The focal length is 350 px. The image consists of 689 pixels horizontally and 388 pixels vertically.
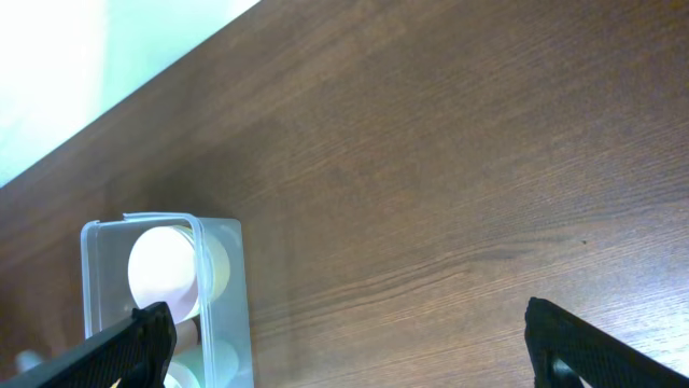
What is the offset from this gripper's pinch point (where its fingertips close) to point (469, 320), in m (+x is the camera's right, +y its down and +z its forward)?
(0.138, 0.102, 0.277)

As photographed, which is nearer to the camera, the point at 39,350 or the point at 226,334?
the point at 226,334

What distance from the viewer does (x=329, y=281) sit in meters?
0.427

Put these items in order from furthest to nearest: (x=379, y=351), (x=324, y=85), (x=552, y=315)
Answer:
(x=324, y=85) → (x=379, y=351) → (x=552, y=315)

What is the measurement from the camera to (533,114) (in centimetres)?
35.7

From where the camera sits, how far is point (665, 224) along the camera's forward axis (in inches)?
12.49

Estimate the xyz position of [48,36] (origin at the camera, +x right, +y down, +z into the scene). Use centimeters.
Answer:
(-33.8, -18.1, 40.0)

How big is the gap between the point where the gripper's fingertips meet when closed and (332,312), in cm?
34.8

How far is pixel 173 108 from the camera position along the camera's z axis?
0.518m

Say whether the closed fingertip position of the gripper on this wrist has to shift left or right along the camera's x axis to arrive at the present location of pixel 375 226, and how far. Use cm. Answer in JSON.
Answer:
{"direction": "right", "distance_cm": 4.0}

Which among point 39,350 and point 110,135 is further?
point 39,350

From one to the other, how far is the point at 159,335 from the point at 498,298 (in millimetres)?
353

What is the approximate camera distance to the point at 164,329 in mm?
92

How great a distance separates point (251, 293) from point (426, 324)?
0.750ft

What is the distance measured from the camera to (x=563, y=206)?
13.59 inches

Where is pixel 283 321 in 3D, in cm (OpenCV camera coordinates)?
(-7.4, 16.5, 44.6)

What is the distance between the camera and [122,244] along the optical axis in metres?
0.472

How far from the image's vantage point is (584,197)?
0.340 metres

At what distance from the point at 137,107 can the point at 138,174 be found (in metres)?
0.105

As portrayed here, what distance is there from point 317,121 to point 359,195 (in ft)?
0.356

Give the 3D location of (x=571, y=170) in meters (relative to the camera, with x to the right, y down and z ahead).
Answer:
(0.228, -0.022, 0.344)

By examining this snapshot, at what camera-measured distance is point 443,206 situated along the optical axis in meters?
0.384

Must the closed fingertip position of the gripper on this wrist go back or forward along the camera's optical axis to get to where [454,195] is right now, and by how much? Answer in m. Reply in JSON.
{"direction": "forward", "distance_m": 0.286}

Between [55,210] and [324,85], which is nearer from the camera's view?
[324,85]

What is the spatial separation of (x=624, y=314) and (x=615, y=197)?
0.360ft

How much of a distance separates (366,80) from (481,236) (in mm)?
222

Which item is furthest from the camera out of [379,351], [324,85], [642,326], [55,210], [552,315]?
[55,210]
